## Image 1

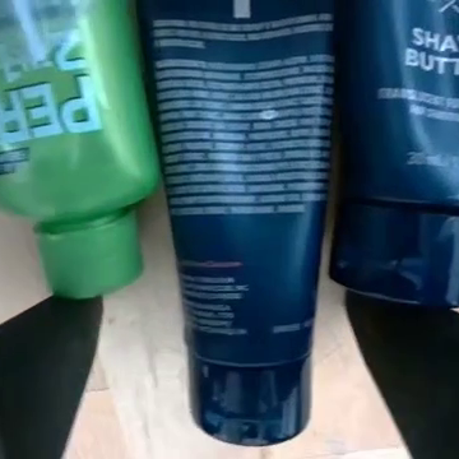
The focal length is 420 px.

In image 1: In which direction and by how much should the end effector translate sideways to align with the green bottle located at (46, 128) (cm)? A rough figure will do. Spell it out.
left four centimetres
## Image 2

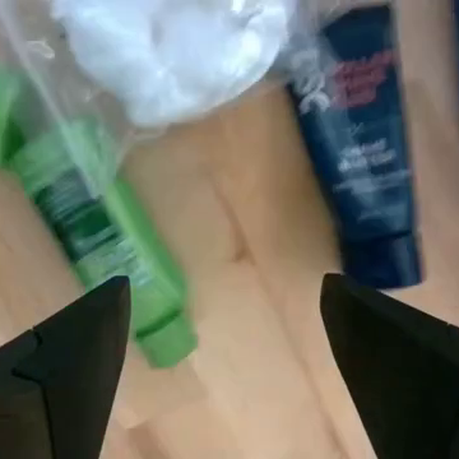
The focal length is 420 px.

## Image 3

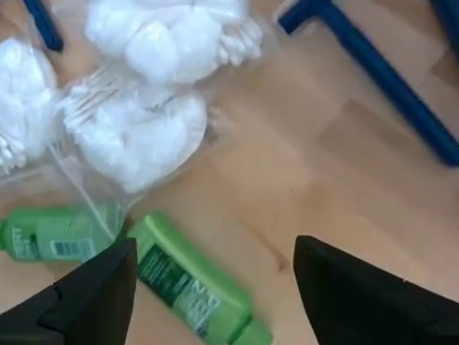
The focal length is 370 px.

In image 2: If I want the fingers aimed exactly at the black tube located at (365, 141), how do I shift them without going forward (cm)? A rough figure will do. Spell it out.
right five centimetres; up three centimetres
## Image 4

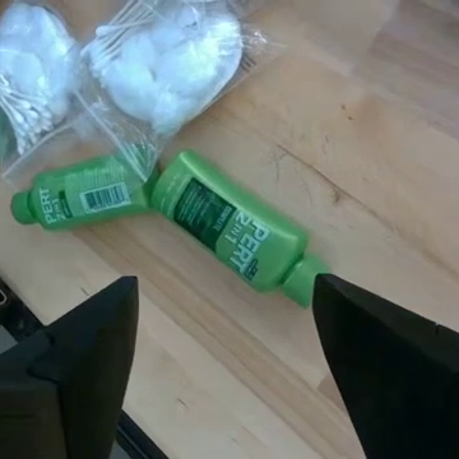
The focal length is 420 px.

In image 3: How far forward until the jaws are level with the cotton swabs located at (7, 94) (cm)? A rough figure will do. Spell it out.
fifteen centimetres
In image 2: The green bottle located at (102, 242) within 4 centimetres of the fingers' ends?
no
